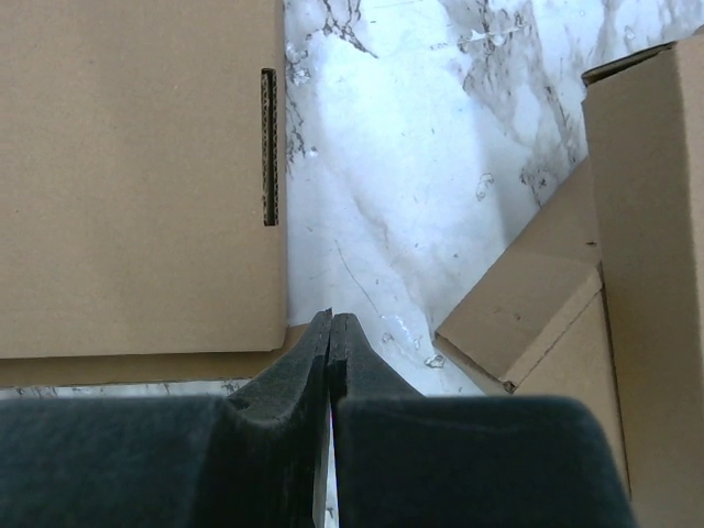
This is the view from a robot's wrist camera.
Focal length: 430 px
> Guess how far the spot at <653, 29> is from the lens. Reply in plain English.
Looks like 0.188 metres.
> What is the distance between the camera and the spot at <649, 94>? Reply in plain English.
That's 0.098 metres.
> Find the depth of the spot at <329, 131>. Reply in plain English.
0.174 metres.
> Judging from the image, how far is the spot at <653, 29> from the spot at <312, 105>? Reply in plain English.
Around 0.154 metres, point to point.
> Need to know if the spot at <471, 326> is further from the camera than the spot at <583, 381>. Return a boolean.
True
> How far from the camera would you say the spot at <312, 105> is? Reply in plain English.
Roughly 0.172 metres.
